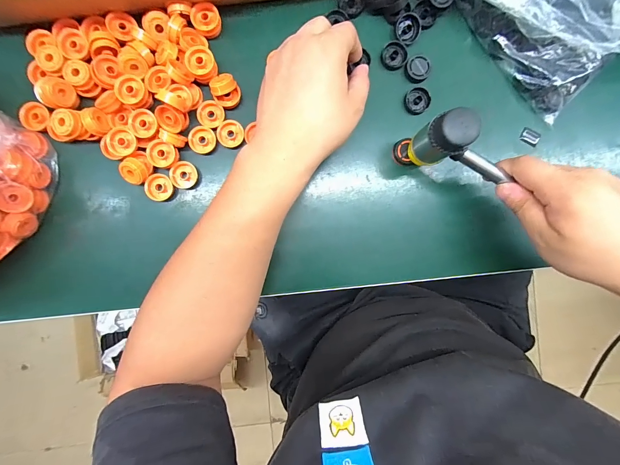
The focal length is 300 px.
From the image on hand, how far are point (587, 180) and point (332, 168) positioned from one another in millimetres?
202

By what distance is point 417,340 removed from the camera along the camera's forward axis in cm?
34.0

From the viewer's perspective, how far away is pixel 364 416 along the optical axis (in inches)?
9.80

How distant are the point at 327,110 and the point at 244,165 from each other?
0.075 meters

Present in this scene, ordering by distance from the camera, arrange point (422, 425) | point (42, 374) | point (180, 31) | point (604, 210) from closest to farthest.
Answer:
1. point (604, 210)
2. point (422, 425)
3. point (180, 31)
4. point (42, 374)

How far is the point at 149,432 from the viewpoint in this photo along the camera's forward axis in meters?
0.214

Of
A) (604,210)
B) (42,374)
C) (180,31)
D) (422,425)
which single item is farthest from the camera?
(42,374)

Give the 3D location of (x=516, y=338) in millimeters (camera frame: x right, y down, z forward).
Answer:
(306, 156, 446)

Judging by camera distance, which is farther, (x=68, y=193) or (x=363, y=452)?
(x=68, y=193)

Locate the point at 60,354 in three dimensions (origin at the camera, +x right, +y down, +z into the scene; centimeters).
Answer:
(-92.4, 45.2, 111.4)

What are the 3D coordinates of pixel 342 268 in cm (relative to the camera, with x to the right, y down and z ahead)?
(3.4, 3.8, 31.5)

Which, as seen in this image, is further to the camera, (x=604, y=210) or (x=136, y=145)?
(x=136, y=145)

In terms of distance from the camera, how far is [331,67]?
0.715 feet

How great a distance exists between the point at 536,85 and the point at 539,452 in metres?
0.320

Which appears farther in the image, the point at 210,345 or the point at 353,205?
the point at 353,205

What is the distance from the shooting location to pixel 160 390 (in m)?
0.237

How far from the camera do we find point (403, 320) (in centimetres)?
37.6

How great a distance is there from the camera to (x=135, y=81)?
0.273 meters

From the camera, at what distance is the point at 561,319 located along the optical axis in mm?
1042

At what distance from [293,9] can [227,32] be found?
0.070m

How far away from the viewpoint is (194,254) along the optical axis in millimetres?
238

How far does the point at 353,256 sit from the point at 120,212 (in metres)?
0.239

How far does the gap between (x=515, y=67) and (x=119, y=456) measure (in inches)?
18.81
